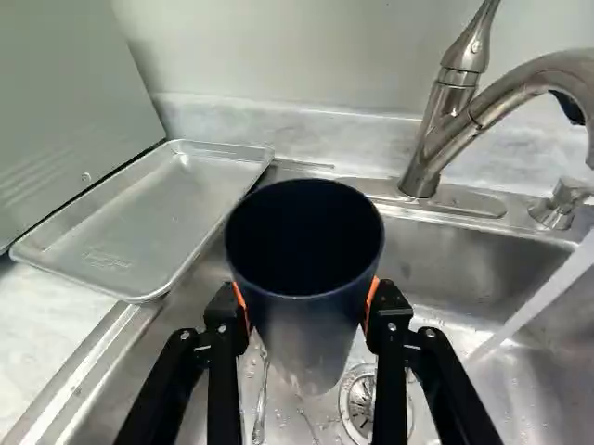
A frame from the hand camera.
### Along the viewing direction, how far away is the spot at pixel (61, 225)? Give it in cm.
around 28.6 cm

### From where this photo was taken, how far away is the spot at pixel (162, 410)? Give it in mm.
around 87 mm

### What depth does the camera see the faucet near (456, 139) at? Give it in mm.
around 235 mm

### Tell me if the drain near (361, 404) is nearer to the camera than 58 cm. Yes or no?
yes

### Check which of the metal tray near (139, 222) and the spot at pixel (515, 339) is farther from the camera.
the spot at pixel (515, 339)

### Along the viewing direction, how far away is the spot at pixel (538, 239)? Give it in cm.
around 29.2 cm

